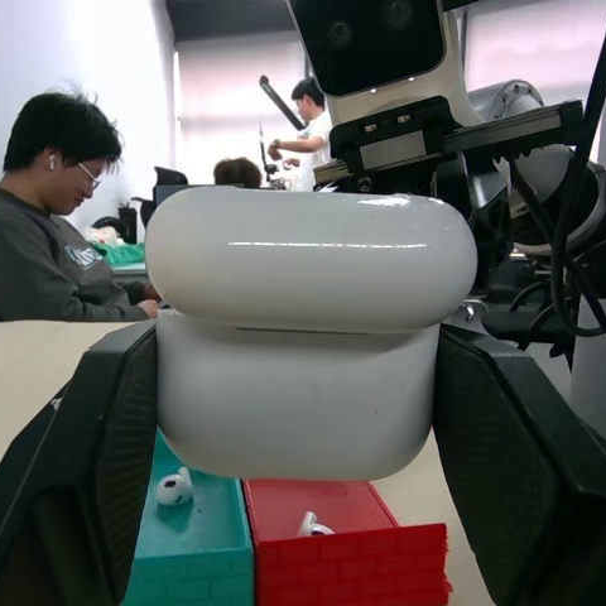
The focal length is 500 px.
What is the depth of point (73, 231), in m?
1.093
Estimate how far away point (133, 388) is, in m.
0.079
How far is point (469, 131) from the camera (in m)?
0.159
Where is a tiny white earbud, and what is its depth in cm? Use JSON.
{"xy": [173, 491], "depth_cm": 27.4}
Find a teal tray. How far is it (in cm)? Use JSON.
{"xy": [184, 577], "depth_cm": 18.1}
